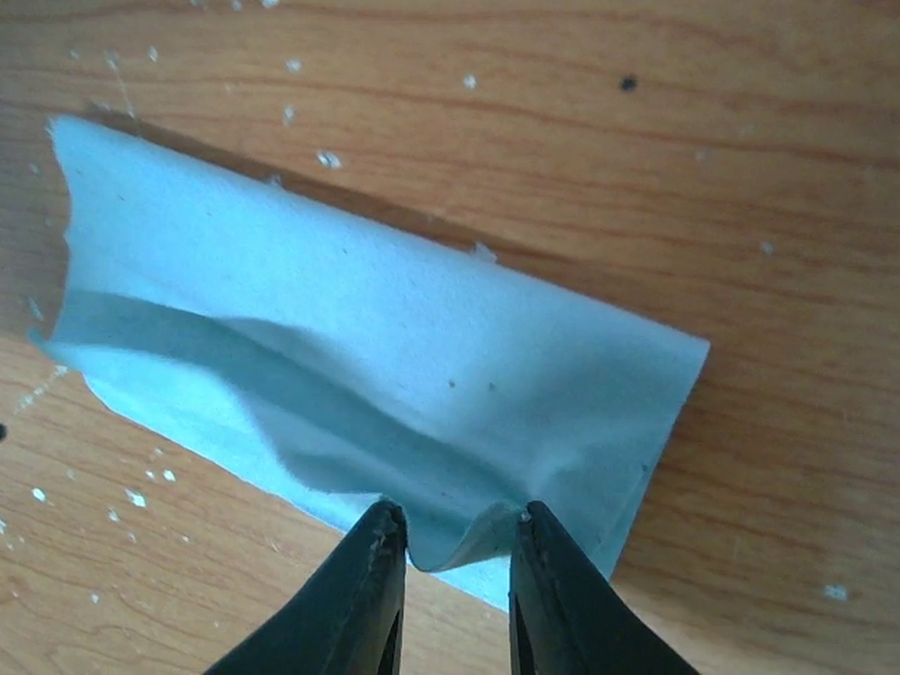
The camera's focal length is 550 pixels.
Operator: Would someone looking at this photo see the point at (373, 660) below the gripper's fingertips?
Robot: yes
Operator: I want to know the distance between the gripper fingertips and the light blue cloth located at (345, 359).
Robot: ~1.5 inches
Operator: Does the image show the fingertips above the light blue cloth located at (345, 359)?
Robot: no
